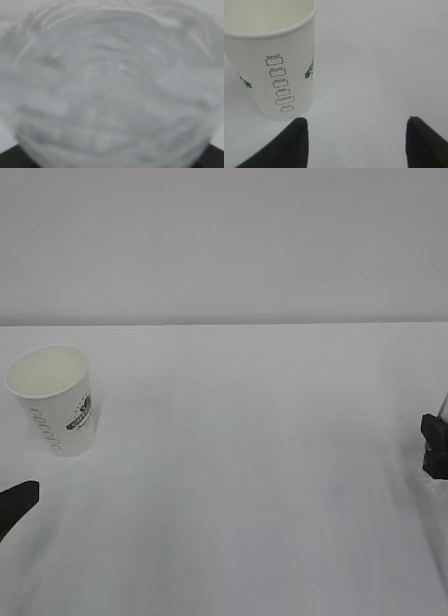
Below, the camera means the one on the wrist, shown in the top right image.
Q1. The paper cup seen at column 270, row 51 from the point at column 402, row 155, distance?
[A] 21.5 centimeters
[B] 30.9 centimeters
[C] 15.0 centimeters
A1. C

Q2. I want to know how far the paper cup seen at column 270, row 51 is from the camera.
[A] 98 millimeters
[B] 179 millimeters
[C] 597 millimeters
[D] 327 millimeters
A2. B

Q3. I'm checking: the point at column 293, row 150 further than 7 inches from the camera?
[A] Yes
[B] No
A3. B

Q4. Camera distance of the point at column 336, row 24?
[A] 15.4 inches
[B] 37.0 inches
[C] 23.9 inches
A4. A

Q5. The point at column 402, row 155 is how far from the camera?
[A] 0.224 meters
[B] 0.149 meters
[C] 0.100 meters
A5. A

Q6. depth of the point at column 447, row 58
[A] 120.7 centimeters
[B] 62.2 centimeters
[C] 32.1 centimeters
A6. C

